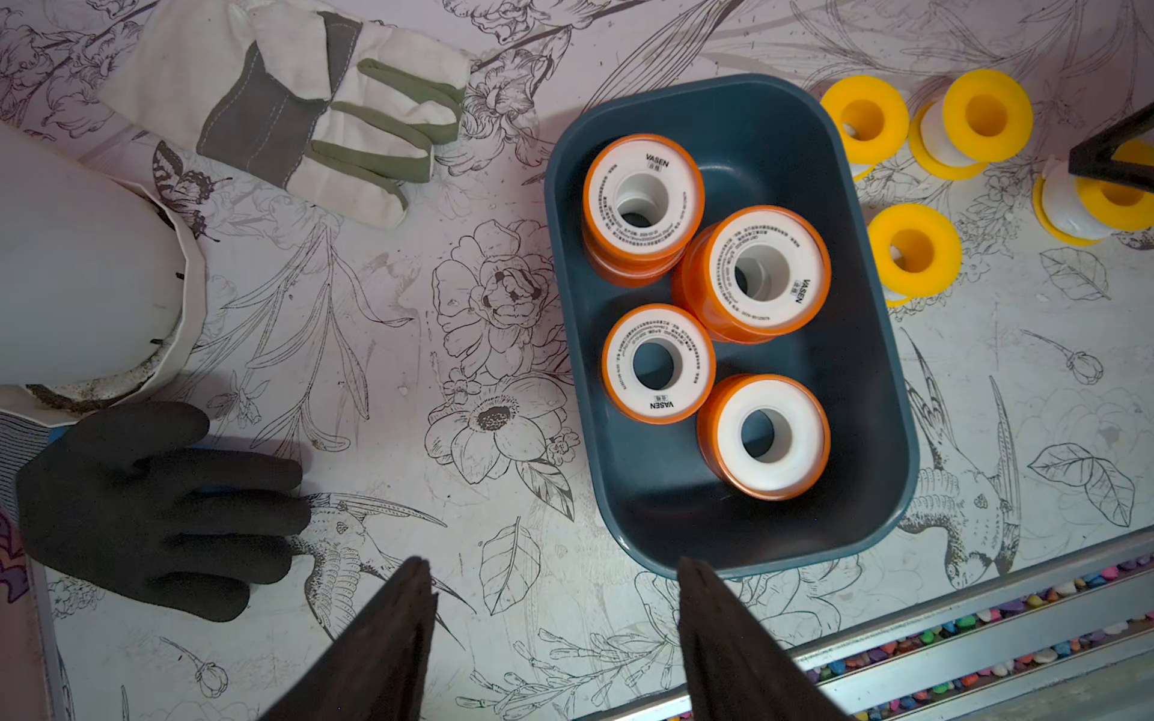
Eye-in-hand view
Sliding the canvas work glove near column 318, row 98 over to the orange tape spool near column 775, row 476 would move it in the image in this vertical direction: down.
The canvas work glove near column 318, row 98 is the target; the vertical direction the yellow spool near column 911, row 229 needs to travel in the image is up.
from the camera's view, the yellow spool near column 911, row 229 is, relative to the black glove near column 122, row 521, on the right.
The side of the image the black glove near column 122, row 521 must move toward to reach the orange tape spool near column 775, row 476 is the right.
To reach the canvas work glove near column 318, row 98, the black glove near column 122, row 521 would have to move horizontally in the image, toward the right.
